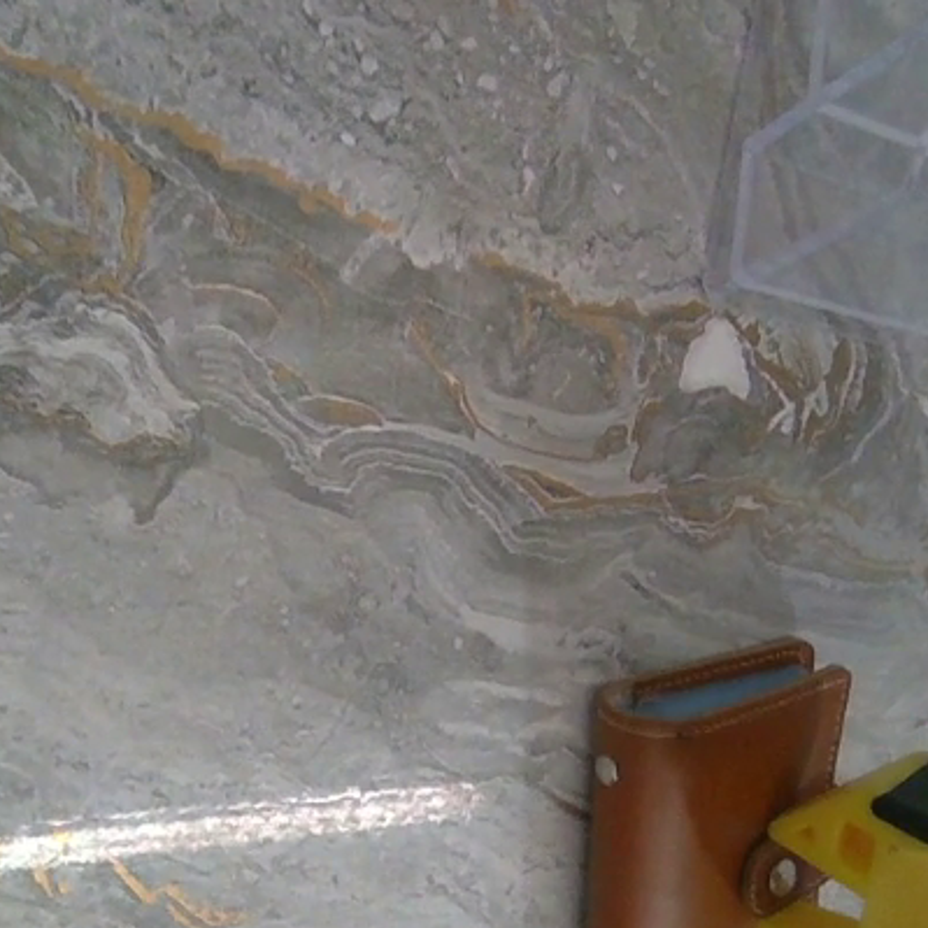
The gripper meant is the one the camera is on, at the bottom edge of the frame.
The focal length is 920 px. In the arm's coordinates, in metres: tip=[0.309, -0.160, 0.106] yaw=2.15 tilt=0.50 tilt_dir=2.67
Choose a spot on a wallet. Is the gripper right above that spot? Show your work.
Wallet: at (710, 745)
Spot straight below the gripper: (202, 653)
Error right in the image ≈ 0.111 m
Error up in the image ≈ -0.031 m
Image right, in the arm's axes = (cos(yaw), sin(yaw)) = (cos(2.15), sin(2.15)) = (-0.547, 0.837)
Image up, in the arm's axes = (-sin(yaw), cos(yaw)) = (-0.837, -0.547)
Move = error right * image right + error up * image up = 0.111 * (-0.547, 0.837) + (-0.031) * (-0.837, -0.547) = (-0.035, 0.110) m
New position = tip + move = (0.309, -0.160) + (-0.035, 0.110) = (0.274, -0.050) m
Length of the move = sqrt((-0.035)^2 + 0.110^2) = 0.115 m
Lined up (within 0.02 m)? 0.115 >= 0.02, so no
